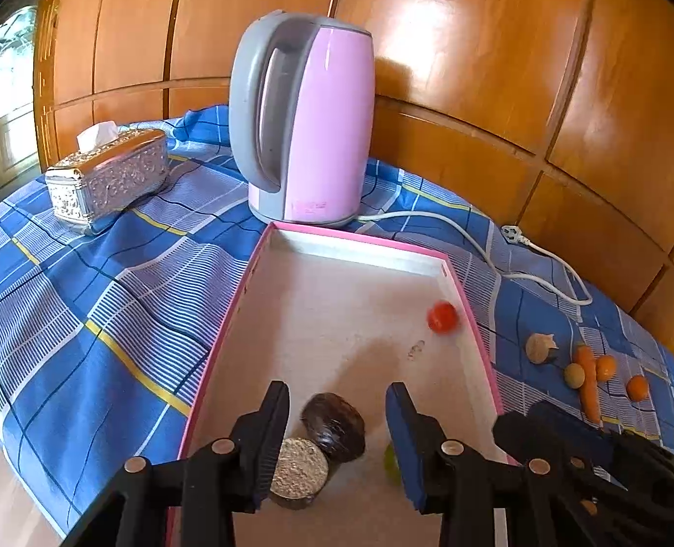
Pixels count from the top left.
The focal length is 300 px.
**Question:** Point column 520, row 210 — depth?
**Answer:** 44.9 centimeters

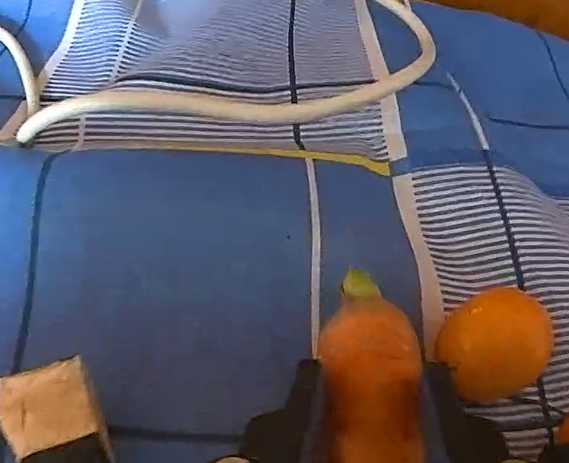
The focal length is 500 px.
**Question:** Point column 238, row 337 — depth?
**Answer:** 14.7 centimeters

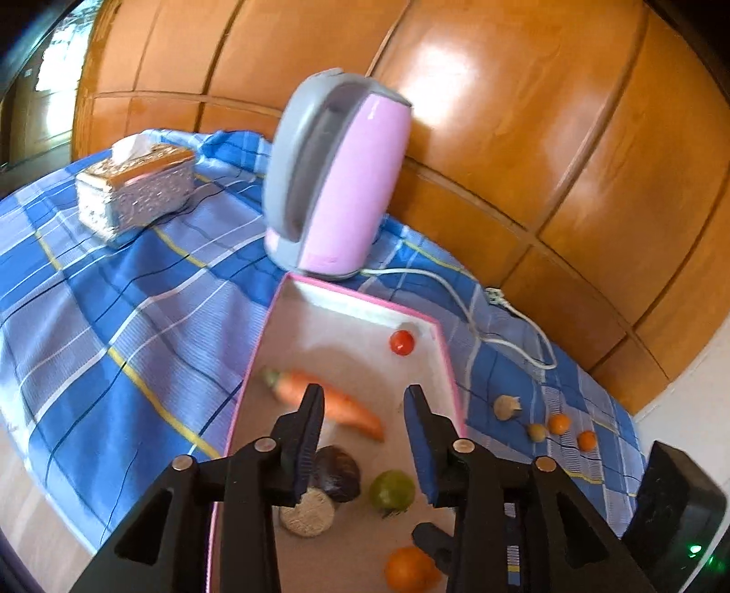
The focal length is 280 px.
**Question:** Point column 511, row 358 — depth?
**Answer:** 39.6 centimeters

